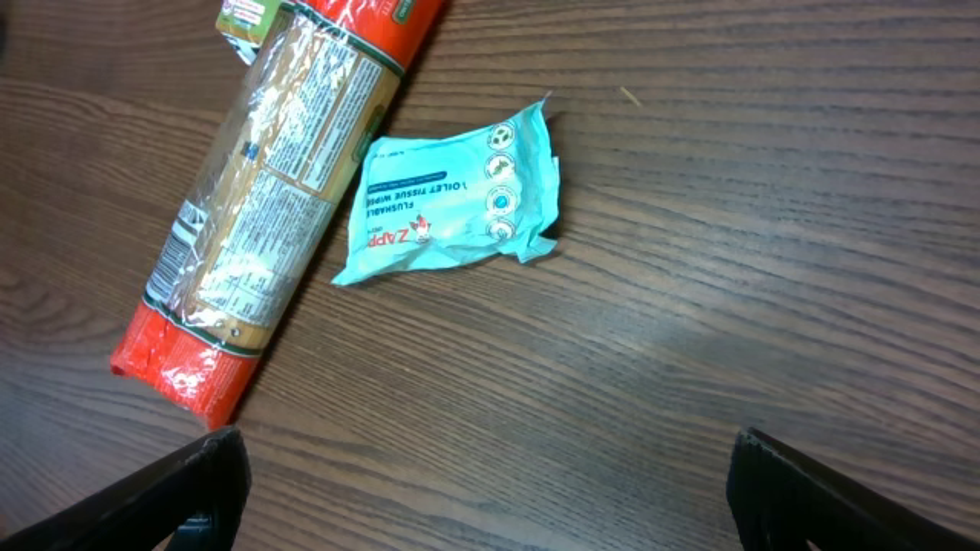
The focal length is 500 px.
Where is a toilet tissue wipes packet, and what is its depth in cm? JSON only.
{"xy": [457, 193], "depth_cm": 22.9}
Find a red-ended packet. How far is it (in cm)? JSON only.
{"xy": [342, 46], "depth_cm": 25.4}
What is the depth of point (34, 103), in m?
0.428
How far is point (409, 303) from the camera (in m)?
0.273
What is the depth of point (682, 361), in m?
0.220
